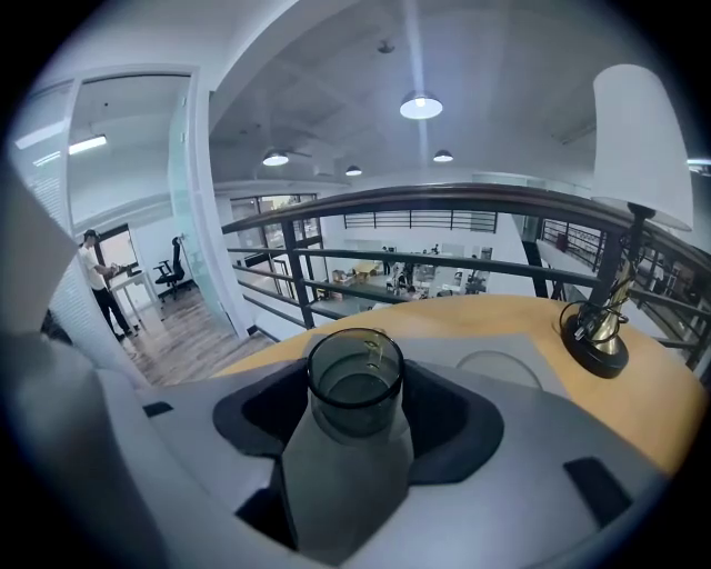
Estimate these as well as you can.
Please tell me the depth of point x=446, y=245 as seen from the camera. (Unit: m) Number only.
4.48
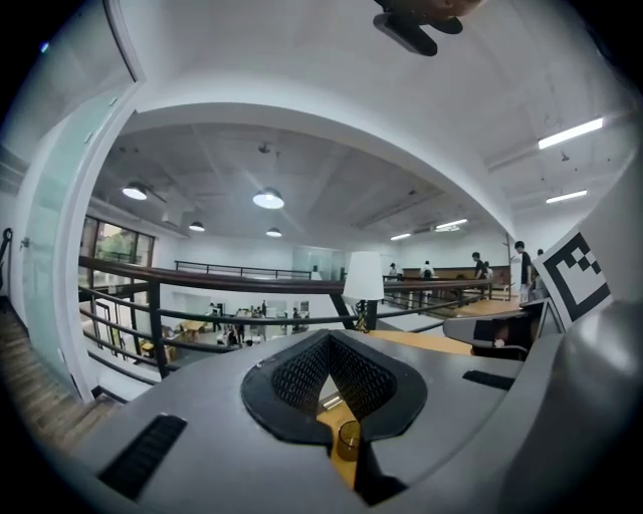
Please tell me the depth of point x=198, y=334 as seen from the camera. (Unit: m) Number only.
3.99
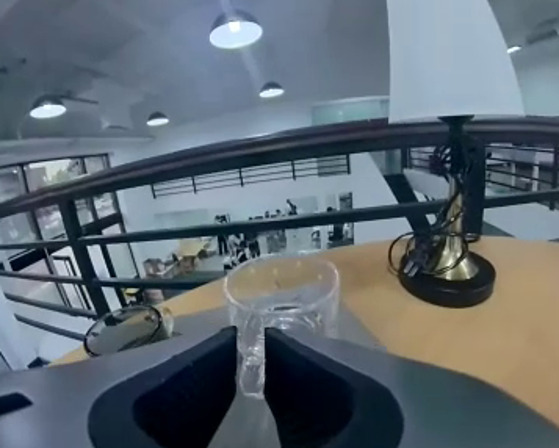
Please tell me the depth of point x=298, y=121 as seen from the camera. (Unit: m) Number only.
5.15
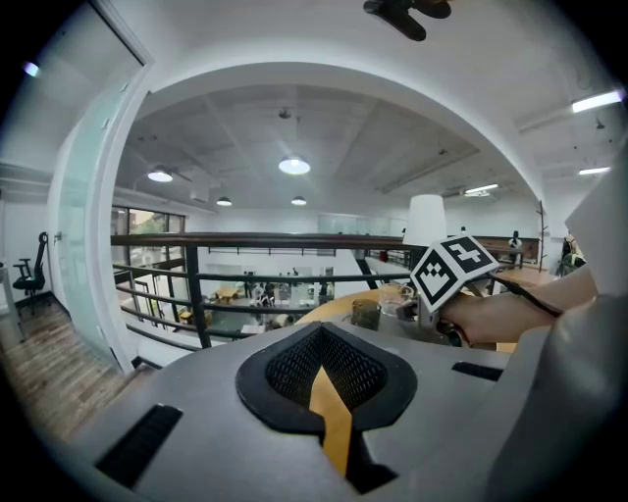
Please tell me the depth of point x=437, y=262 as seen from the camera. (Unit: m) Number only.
0.15
